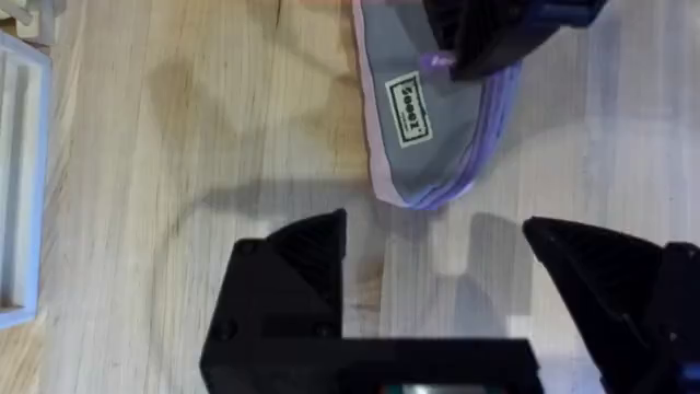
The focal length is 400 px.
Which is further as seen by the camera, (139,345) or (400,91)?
(139,345)

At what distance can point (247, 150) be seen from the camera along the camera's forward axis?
0.932 feet

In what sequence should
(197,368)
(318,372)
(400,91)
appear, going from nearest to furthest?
(318,372)
(400,91)
(197,368)

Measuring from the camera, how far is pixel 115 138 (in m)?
0.28

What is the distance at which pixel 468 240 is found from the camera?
11.12 inches

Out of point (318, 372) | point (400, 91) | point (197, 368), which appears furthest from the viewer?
point (197, 368)

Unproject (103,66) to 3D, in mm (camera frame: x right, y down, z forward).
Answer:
(-175, -97, 286)

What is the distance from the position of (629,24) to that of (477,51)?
8.16 inches

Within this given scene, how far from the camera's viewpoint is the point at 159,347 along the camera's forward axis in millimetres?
274

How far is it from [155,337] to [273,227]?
11.0 centimetres

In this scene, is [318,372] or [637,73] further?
[637,73]

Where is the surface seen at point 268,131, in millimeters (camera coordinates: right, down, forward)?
(-56, -50, 285)

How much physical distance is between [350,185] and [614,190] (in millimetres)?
190

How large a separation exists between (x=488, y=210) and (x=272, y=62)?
18.8cm

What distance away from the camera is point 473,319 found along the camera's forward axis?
279 mm

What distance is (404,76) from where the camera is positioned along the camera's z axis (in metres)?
0.22

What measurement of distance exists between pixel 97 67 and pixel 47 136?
0.198 feet

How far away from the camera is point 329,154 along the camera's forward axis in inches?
11.21

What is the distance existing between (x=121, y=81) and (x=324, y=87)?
0.14 meters

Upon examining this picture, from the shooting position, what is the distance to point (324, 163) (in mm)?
284

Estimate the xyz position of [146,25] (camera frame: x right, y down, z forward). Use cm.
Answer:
(-14.6, -12.7, 28.9)

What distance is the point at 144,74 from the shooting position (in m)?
0.29

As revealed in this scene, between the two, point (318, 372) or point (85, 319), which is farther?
point (85, 319)
